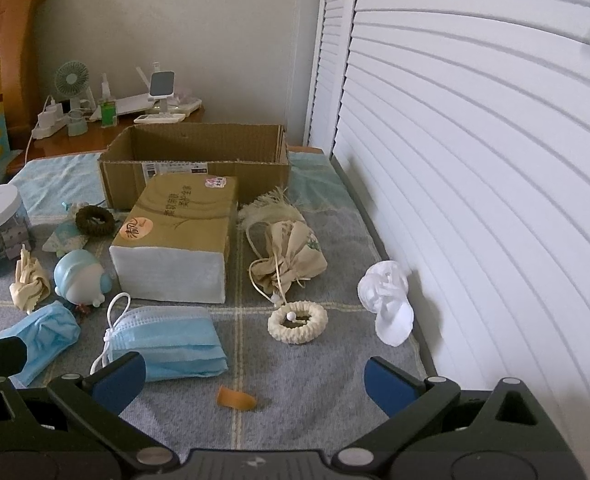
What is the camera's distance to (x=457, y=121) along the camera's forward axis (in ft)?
0.82

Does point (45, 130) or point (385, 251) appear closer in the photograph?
point (385, 251)

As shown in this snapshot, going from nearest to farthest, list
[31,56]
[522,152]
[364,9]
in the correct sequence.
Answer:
[522,152], [364,9], [31,56]

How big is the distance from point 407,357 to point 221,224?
0.19m

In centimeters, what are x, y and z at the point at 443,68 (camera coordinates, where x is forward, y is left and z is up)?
(26.2, -13.7, 15.8)

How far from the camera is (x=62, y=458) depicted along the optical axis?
0.134 ft

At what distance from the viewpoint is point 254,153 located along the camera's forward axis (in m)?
0.49

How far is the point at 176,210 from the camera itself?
0.938 feet

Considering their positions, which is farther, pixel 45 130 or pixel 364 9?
pixel 45 130

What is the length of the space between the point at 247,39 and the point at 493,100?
35.88 inches

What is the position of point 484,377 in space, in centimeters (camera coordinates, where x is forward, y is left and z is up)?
(20.2, -13.8, -9.2)

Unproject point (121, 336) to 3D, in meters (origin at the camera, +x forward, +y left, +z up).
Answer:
(0.207, 0.119, -0.065)

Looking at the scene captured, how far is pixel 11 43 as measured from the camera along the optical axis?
0.59m

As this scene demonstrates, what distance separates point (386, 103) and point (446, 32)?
0.492 ft

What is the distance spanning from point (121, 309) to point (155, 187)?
0.413ft

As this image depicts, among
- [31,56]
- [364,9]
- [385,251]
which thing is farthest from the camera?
[31,56]

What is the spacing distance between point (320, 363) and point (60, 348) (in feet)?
0.68

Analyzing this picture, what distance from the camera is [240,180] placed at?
1.217 feet

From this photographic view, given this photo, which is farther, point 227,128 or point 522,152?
point 227,128

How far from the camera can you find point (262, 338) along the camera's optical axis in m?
0.26

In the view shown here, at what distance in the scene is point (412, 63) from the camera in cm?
31.7

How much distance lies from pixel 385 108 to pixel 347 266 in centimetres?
20.9

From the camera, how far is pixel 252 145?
0.48 m
